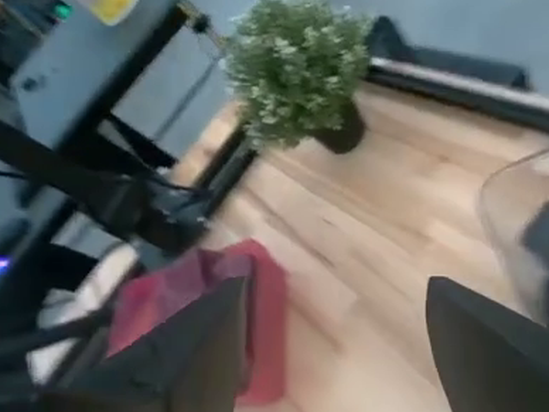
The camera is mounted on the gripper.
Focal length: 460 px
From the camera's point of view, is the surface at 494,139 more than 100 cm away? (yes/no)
no

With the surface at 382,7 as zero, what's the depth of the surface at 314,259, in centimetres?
-160.6 cm

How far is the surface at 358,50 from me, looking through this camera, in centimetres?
49.9 cm

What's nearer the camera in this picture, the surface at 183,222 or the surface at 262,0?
the surface at 262,0

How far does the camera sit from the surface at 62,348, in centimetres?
79.7 cm

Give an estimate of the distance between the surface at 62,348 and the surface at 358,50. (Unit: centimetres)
68.5 cm

